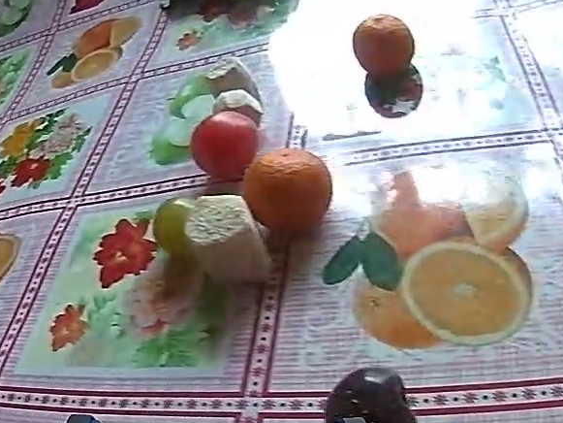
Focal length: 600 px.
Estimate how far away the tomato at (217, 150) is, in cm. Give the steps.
Physical size ≈ 3.2 cm
Opposite edges: (204, 171), (243, 115)
Apparent size = sqrt((243 - 204)^2 + (171 - 115)^2) = 68 px
Distance from the camera = focal length * physical size / apparent size = 600 * 3.2 / 68 = 28.2 cm
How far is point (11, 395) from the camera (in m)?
0.24
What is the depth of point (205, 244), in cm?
22.1
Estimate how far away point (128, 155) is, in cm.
33.6
